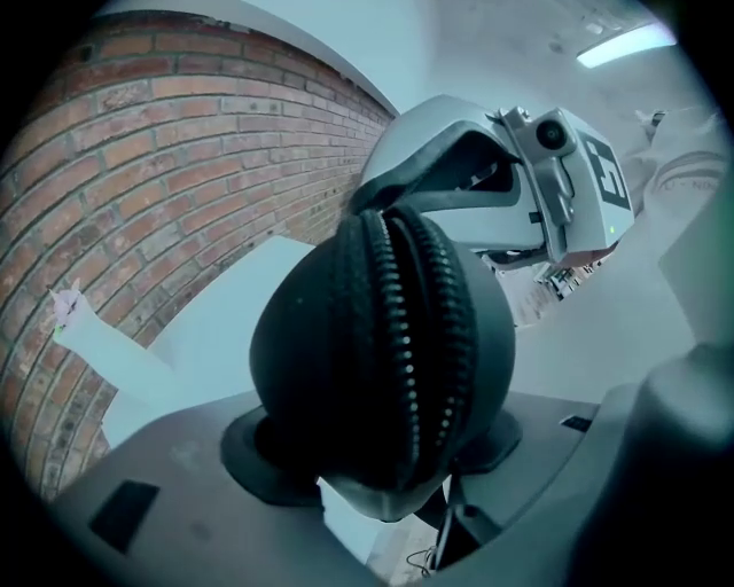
Query: Of point x=283, y=180 and point x=223, y=203, which lies nearer to the camera?
Result: point x=223, y=203
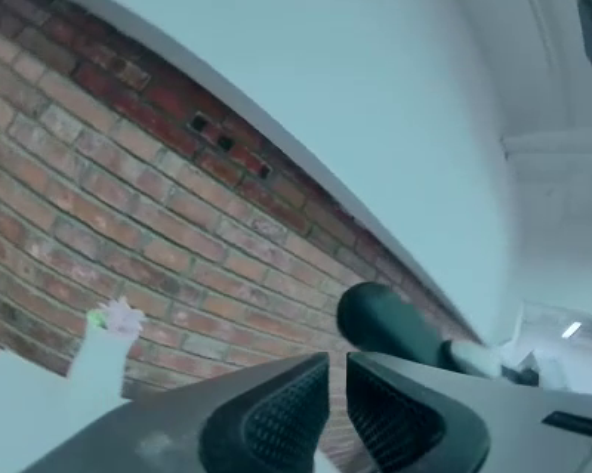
Query: Of point x=302, y=114 and point x=204, y=317, which lies nearer to the camera?
Result: point x=302, y=114
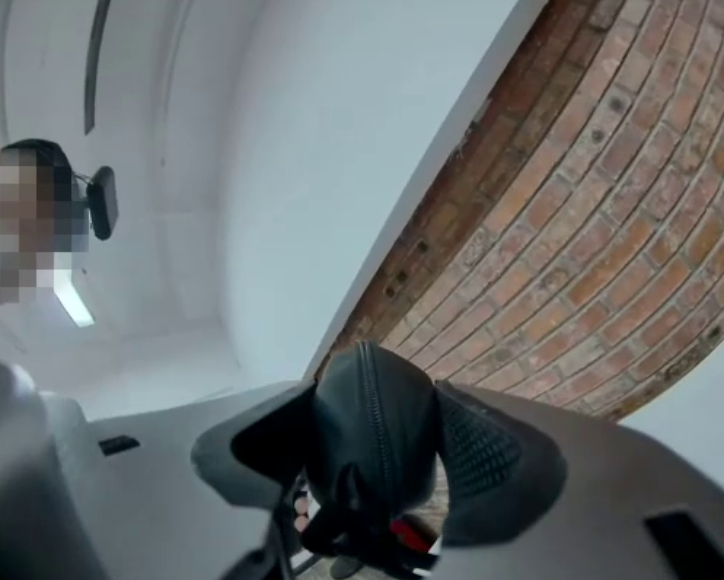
Query: Of point x=236, y=366 and point x=573, y=362, which lies nearer to the camera?
Result: point x=573, y=362
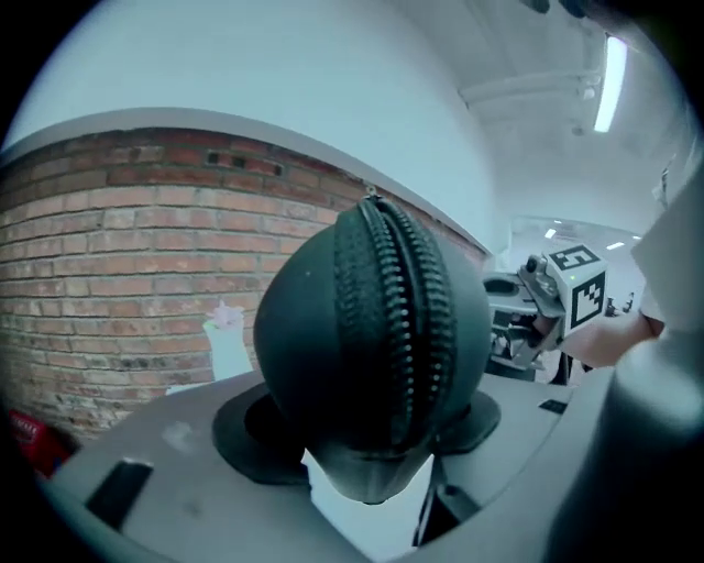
Query: Of point x=330, y=151 and point x=443, y=208, which lies nearer to the camera?
Result: point x=330, y=151
